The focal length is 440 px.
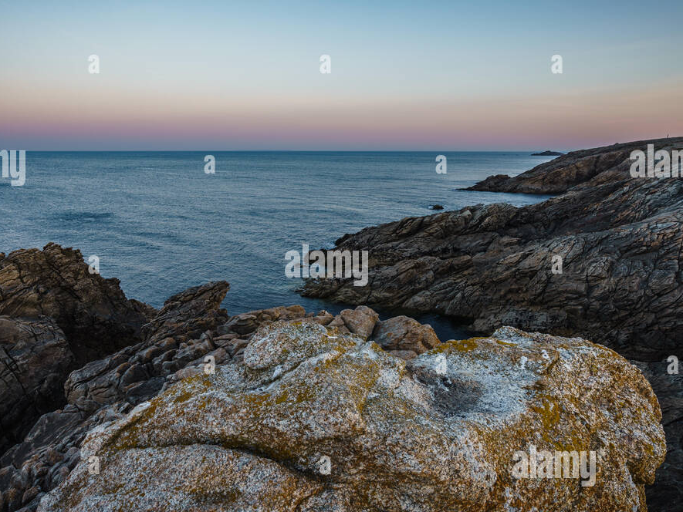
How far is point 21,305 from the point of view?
31.2 meters

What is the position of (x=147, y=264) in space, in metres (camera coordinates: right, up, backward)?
(-29.05, -1.52, -64.84)

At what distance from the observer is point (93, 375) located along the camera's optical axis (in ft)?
76.1

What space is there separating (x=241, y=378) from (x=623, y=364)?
9.61m

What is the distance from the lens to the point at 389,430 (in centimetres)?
800

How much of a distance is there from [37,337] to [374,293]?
36.5 m

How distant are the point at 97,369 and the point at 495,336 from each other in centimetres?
2164

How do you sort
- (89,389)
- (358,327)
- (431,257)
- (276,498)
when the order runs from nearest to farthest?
(276,498), (89,389), (358,327), (431,257)

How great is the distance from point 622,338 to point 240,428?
4031 cm

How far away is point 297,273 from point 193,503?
56.2 m

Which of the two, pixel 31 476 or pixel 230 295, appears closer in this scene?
pixel 31 476

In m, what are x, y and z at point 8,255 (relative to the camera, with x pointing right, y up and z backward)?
(-25.74, -0.06, -33.33)

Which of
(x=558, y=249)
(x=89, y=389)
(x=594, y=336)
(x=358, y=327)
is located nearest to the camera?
(x=89, y=389)

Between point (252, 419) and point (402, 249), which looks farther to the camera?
point (402, 249)

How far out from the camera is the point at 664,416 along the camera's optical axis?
22052 millimetres

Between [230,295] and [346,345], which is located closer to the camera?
[346,345]

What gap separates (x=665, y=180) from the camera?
58.1 meters

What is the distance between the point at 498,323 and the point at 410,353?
86.3 feet

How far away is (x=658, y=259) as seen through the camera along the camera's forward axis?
40.3 m

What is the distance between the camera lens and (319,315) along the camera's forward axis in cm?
2969

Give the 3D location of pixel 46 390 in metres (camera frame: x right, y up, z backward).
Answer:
(-17.41, -7.97, -24.68)

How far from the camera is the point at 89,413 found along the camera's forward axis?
64.3 ft

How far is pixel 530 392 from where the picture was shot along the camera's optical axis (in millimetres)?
9558
